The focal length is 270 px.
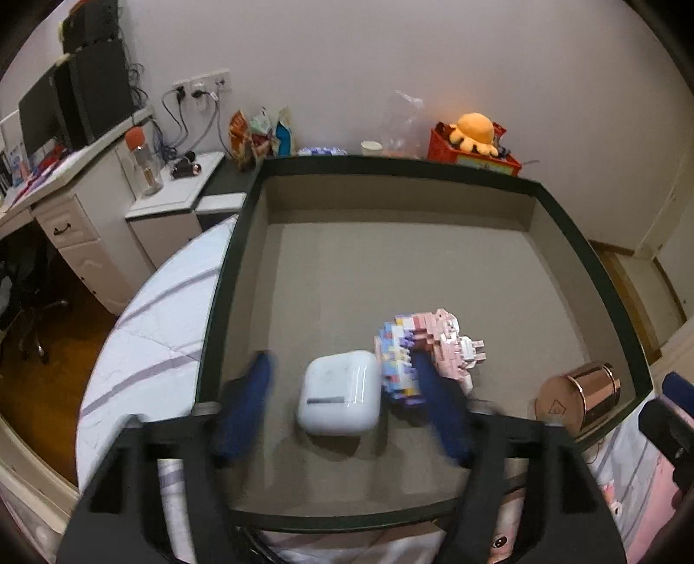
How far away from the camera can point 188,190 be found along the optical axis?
0.751 m

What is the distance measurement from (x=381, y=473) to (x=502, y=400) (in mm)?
88

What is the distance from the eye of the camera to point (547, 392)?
12.3cm

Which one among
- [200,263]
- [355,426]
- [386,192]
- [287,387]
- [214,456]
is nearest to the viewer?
[214,456]

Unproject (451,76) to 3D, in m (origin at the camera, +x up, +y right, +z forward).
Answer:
(0.775, 0.409, 0.699)

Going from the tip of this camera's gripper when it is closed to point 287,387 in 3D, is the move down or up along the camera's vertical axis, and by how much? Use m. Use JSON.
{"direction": "down", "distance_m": 0.023}

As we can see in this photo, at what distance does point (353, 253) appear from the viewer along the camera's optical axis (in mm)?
206

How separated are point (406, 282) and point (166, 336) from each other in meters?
0.177

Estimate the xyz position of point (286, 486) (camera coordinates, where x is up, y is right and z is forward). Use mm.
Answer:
(-104, -28, 107)

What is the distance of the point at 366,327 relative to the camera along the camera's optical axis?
0.167 meters

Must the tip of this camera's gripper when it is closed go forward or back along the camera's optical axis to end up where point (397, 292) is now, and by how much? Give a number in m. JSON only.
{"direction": "forward", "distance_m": 0.055}

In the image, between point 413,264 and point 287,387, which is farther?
point 413,264

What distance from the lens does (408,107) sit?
2.395 feet

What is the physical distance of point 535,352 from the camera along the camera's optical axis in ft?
0.511

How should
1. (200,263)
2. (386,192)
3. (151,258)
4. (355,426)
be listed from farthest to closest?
(151,258)
(386,192)
(200,263)
(355,426)

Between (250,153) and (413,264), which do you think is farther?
(250,153)

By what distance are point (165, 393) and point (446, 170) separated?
0.902 feet

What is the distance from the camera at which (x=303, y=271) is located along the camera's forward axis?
0.632 ft

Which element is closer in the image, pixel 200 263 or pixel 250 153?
pixel 200 263

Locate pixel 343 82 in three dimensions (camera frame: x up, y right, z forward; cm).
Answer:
(71.8, 0.9, 74.7)

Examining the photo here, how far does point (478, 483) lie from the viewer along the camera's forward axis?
44 millimetres

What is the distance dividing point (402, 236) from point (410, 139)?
833 millimetres

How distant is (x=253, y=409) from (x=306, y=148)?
1.039 metres

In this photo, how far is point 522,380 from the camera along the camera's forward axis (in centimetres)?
14.4

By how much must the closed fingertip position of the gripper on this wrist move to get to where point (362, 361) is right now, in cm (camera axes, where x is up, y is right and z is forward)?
(-0.4, 1.1, 0.2)

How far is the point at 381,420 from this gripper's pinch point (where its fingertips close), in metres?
0.045

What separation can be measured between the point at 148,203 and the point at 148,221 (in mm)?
68
